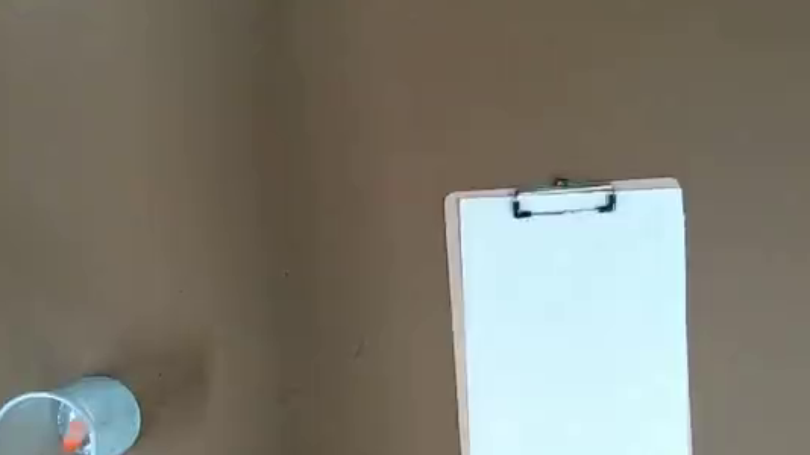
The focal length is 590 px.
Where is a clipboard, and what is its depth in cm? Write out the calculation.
Pixel: (566, 269)
Edge pixels: (453, 350), (686, 335)
Apparent size = √((686 − 453)² + (350 − 335)²) = 233 px
Physical size ≈ 22.6 cm
Distance = focal length × physical size ÷ apparent size = 590 × 22.6 ÷ 233 = 57.2 cm
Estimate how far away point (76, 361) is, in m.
0.568
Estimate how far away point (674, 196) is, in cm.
55.8
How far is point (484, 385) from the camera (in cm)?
56.6
